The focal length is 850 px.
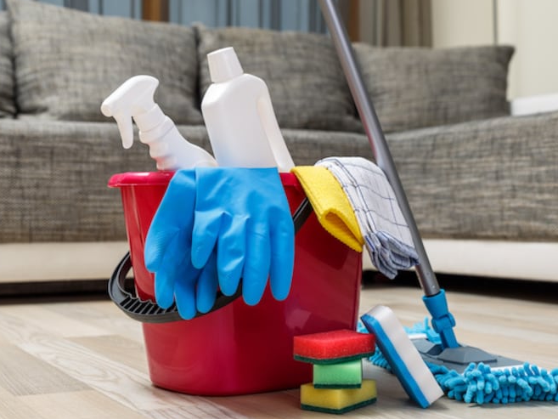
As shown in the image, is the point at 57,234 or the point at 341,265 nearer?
the point at 341,265

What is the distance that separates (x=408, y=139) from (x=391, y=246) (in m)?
1.39

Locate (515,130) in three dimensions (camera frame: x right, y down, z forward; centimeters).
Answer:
(54, -18, 194)

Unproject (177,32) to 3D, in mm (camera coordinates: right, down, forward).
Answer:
(-315, -545, 2630)

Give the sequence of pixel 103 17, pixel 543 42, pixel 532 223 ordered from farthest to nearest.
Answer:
pixel 543 42 → pixel 103 17 → pixel 532 223

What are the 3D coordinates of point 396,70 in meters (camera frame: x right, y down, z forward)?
(0.38, -0.46, 2.80)

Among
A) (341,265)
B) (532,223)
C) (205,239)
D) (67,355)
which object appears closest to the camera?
(205,239)

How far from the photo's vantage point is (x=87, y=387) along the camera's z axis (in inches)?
40.2

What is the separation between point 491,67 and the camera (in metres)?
2.84

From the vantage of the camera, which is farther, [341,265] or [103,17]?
[103,17]

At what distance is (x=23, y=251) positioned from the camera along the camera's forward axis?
1.99 meters

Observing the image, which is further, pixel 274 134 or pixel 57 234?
pixel 57 234

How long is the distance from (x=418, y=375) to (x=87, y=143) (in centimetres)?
131

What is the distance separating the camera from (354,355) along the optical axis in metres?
0.88

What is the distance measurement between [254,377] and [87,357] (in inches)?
14.5

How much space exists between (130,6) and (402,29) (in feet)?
3.92

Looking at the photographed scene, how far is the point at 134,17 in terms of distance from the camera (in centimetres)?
316

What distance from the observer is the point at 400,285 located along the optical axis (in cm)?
248

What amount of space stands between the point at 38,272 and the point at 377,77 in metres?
1.34

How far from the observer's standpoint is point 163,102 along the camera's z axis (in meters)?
2.43

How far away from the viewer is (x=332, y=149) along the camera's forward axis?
2360mm

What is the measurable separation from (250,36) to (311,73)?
23 cm

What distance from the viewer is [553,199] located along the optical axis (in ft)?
6.06
